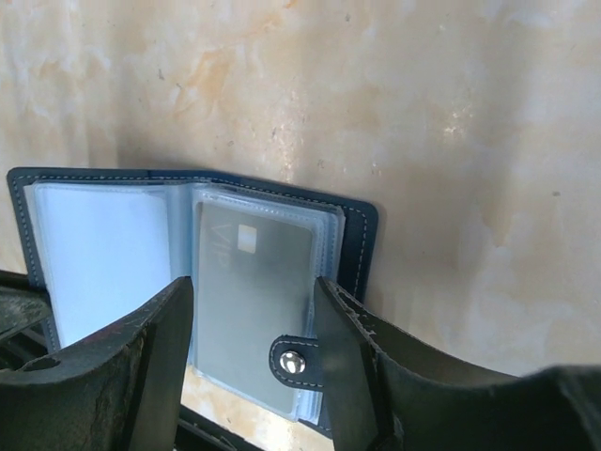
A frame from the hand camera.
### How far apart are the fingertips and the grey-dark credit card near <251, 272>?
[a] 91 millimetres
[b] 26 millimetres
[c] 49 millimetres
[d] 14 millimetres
d

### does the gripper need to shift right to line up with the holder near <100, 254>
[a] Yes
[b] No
b

